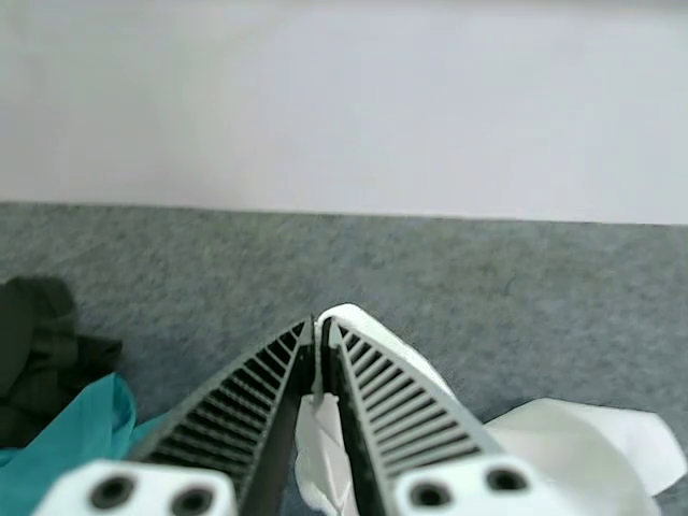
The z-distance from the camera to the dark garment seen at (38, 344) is 33.2 cm.
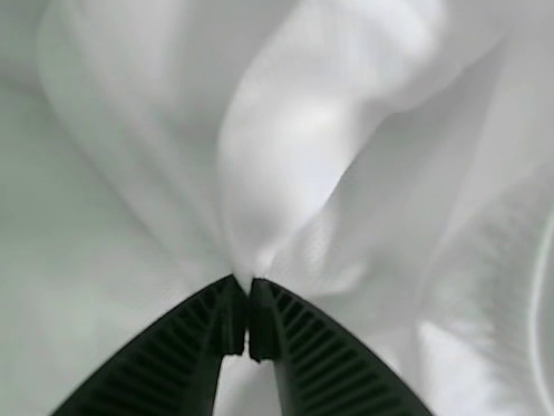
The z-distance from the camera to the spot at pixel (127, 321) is 15.3 cm.
